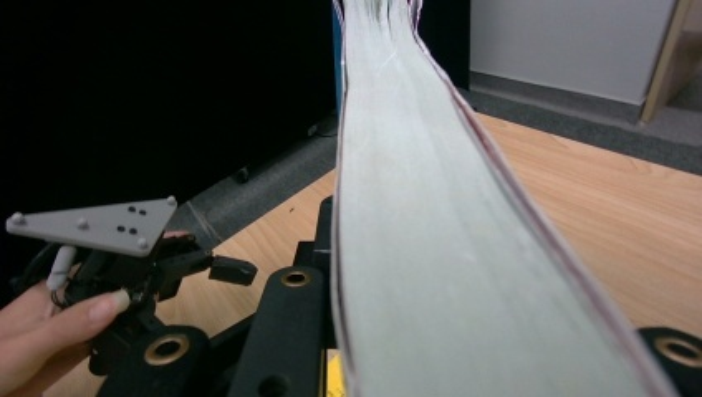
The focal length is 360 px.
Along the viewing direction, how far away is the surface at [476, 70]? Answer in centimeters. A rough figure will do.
168 cm
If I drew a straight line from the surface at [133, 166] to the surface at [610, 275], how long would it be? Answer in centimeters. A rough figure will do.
133 cm
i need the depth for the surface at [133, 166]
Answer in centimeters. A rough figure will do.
121 cm
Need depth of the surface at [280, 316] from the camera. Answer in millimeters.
61 mm
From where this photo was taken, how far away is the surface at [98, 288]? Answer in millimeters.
235 mm
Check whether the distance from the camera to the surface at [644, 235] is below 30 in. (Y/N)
Y
